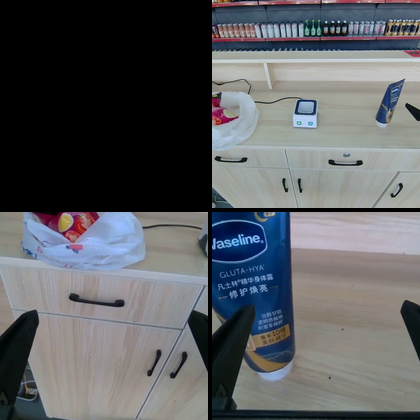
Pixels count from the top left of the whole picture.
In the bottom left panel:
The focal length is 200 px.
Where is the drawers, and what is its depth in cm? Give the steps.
Position in the image: (95, 284)
Edges: (5, 286), (192, 307)
Apparent span = sqrt((192 - 5)^2 + (307 - 286)^2) = 188 px
Physical span: about 44.7 cm
Depth = focal length * physical span / apparent span = 200 * 44.7 / 188 = 47.6 cm
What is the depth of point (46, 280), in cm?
45.3
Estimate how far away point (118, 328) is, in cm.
53.3
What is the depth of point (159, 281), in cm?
42.5
